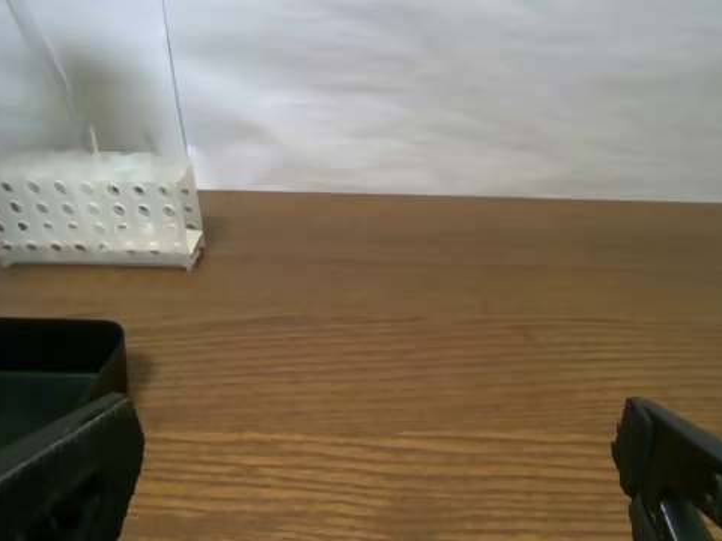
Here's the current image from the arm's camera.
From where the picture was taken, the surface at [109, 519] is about 8.8 cm away.
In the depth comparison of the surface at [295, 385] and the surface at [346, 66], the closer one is the surface at [295, 385].
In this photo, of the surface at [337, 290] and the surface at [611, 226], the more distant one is the surface at [611, 226].
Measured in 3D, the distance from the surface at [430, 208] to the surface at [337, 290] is 21.0 cm.
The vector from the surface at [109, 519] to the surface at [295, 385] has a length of 25.7 cm.
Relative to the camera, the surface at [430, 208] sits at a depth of 60.1 cm.
